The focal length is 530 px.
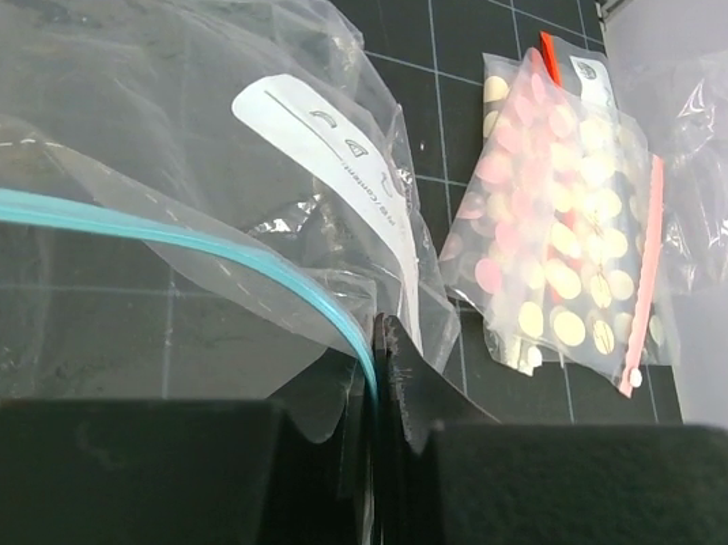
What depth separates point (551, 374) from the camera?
0.432 metres

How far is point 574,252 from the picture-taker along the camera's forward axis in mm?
466

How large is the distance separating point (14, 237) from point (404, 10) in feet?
1.189

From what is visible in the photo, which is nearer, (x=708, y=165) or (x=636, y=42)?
(x=708, y=165)

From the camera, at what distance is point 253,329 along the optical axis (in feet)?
1.110

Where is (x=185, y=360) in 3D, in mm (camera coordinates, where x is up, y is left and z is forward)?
(-52, 105, 317)

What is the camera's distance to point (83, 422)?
0.113 ft

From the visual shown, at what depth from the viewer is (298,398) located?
87 mm

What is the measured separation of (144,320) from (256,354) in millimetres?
68

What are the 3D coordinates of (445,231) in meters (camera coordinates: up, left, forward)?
(0.033, -0.066, 0.427)

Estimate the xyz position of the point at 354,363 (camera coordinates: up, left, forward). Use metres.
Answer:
(-0.018, 0.002, 0.105)

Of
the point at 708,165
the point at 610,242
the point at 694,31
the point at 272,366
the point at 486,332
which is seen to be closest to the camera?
the point at 272,366

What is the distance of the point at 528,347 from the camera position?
413 mm

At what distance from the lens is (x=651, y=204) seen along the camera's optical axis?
20.84 inches

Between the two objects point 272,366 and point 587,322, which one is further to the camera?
point 587,322

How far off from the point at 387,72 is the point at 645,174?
0.978 ft

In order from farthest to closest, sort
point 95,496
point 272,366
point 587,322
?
point 587,322, point 272,366, point 95,496

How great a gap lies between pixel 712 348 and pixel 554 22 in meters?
0.383

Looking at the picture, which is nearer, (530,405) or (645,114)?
(530,405)

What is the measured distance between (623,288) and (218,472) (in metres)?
0.515

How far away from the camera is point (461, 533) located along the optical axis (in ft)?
0.098

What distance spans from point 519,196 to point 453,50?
16.2 cm

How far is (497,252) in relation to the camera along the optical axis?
0.395 m
